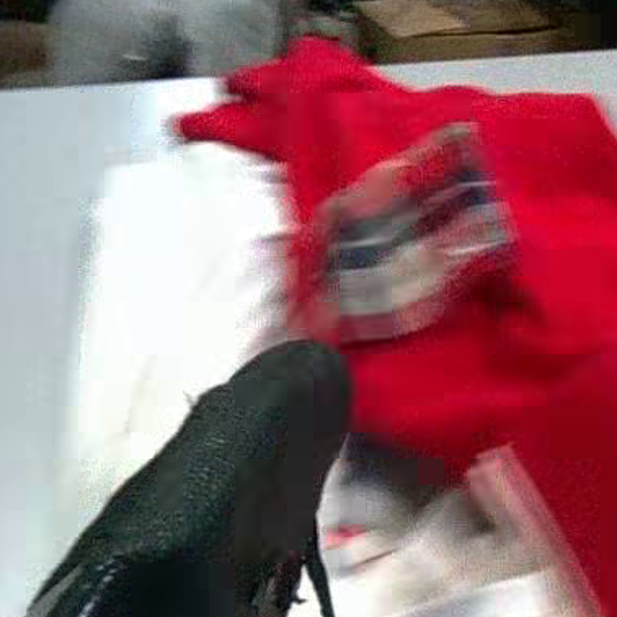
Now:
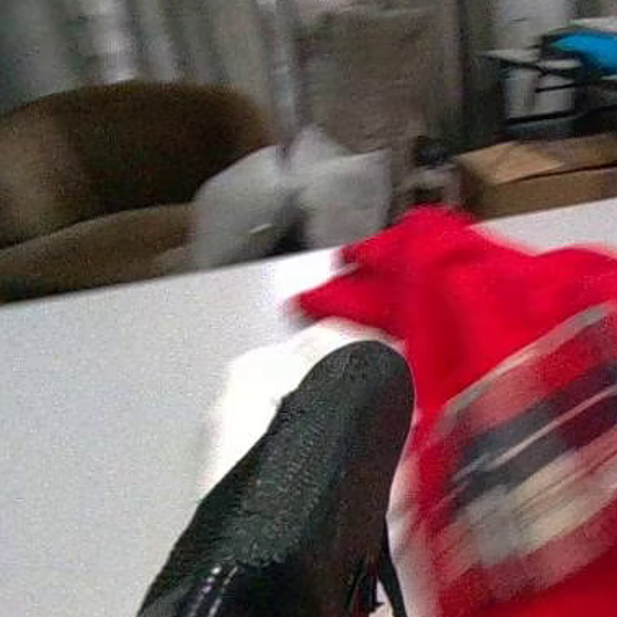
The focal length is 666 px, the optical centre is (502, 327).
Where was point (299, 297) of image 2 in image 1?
[181, 119]
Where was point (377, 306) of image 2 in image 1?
[262, 129]
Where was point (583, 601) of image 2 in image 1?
[424, 342]
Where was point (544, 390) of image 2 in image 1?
[408, 189]
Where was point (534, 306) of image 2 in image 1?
[410, 127]
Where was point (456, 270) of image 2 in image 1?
[340, 93]
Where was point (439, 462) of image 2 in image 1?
[314, 248]
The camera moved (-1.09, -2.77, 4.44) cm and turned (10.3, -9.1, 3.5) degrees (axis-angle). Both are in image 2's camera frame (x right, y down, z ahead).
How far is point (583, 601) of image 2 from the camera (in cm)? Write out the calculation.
Same point in image 1: (424, 342)
Lens distortion: small
With the camera's turn undone = (424, 342) rotated by (-10.3, 9.1, -3.5) degrees = (535, 465)
Shift in y = 465 - 601 = -136 px
Pixels from centre = 465 - 327 = 138 px
Depth = (focal length * move down - pixels from centre * move ahead) / shift = (666 * (-2.77) - 138 * 4.44) / (-136) = (-1844.82 - 612.72) / (-136) = -2457.54 / (-136) = 18.1 cm
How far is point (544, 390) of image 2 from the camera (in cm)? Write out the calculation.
Same point in image 1: (408, 189)
Lens distortion: small
With the camera's turn undone = (408, 189) rotated by (-10.3, 9.1, -3.5) degrees = (511, 314)
Shift in y = 314 - 390 = -76 px
Pixels from centre = 314 - 327 = -13 px
Depth = (focal length * move down - pixels from centre * move ahead) / shift = (666 * (-2.77) - (-13) * 4.44) / (-76) = (-1844.82 - (-57.72)) / (-76) = -1787.1 / (-76) = 23.5 cm
